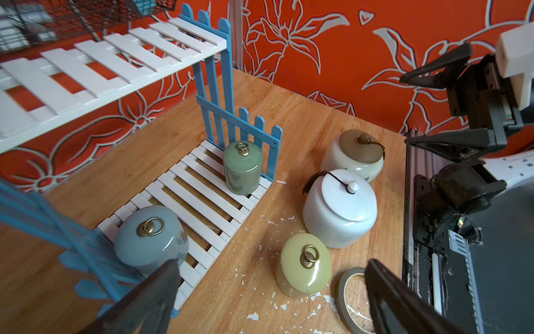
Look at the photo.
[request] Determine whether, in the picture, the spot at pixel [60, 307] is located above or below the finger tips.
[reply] The spot at pixel [60, 307] appears below the finger tips in the picture.
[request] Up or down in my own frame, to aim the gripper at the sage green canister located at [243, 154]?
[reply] In gripper coordinates, pointing straight at the sage green canister located at [243, 154] requires the gripper to move down.
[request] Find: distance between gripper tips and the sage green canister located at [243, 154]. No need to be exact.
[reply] About 28cm from the sage green canister located at [243, 154].
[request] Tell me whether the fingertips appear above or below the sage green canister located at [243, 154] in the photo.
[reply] In the photo, the fingertips are below the sage green canister located at [243, 154].
